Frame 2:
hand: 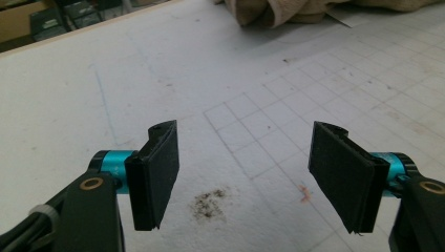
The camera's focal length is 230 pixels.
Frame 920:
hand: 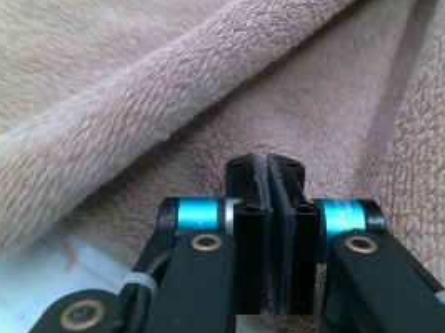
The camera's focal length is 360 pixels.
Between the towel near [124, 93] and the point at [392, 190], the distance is eight centimetres.
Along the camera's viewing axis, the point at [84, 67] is fifteen centimetres out.
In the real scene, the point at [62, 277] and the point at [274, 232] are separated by seven centimetres, point to point.
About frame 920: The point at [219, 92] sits thirteen centimetres from the camera.
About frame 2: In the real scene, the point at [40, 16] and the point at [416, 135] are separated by one hundred eighty-seven centimetres, point to point.
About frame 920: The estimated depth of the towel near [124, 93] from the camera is eleven centimetres.
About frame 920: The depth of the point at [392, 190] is ten centimetres.
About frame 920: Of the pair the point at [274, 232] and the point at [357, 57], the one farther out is the point at [357, 57].
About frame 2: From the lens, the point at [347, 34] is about twenty-four centimetres away.
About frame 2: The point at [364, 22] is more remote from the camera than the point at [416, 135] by eleven centimetres.
